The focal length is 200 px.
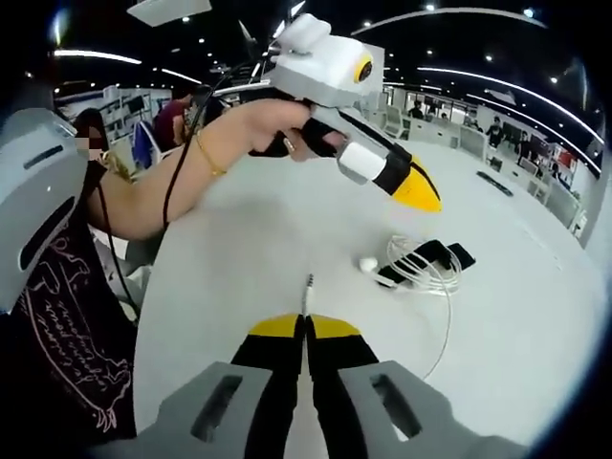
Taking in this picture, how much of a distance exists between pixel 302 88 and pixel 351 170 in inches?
3.10

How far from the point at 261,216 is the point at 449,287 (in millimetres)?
215

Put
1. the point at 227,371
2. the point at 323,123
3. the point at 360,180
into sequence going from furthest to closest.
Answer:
1. the point at 360,180
2. the point at 323,123
3. the point at 227,371

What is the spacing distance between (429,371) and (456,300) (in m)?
0.079

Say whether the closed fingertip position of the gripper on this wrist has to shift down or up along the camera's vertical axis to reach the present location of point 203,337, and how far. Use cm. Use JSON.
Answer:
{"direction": "down", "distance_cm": 2.1}

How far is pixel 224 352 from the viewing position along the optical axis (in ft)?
0.353

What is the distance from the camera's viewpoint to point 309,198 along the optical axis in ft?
0.889

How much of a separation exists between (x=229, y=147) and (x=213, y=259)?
0.374ft

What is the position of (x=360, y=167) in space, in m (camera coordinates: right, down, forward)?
(0.044, -0.047, 0.147)

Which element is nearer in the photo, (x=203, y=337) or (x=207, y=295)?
(x=203, y=337)

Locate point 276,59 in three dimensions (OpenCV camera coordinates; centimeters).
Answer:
(-2.3, -14.4, 12.6)

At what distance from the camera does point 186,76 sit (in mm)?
3524

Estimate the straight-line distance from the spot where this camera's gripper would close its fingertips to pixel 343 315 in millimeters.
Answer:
21

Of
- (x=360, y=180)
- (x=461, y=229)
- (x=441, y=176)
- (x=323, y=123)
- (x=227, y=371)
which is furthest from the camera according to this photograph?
(x=441, y=176)

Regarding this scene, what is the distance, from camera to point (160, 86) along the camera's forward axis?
3399 millimetres

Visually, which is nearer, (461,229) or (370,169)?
(370,169)

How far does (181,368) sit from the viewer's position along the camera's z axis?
0.298 ft

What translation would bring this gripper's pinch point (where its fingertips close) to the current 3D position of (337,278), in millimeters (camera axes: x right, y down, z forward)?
(16, -13, 36)

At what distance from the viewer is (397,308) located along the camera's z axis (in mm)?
140

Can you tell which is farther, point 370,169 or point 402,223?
point 402,223

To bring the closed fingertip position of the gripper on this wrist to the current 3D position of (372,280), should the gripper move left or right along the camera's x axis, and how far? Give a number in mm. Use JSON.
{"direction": "right", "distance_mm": 47}

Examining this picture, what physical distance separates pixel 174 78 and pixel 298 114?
20.261 ft

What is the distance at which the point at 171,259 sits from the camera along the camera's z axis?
0.169m

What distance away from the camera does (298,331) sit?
9.2cm

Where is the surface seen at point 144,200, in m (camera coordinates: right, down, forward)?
(-0.200, -0.035, 0.194)

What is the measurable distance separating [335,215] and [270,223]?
3.02 inches

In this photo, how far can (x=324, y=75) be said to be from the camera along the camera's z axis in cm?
11.8
